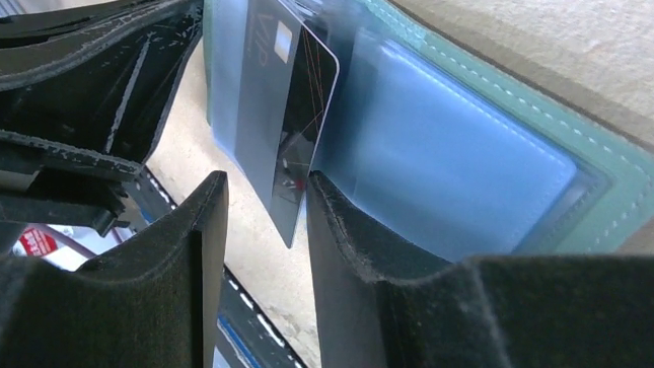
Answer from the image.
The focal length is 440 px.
gripper axis vs the black credit card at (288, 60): inside 0.59 inches? (yes/no)
=> no
Could you work out how far sideways the hand has to go to line up with the card holder at (514, 178), in inches?
=> right by 2.4 inches
